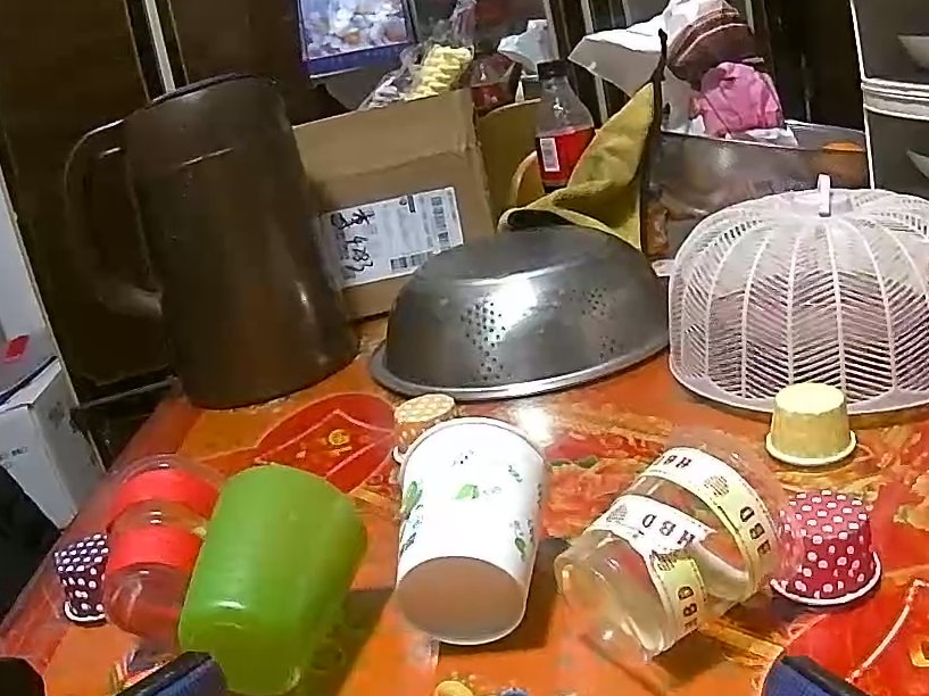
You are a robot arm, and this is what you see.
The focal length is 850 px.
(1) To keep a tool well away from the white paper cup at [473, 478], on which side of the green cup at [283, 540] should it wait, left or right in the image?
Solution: left
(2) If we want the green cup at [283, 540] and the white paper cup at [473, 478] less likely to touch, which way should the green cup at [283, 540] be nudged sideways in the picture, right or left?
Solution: left
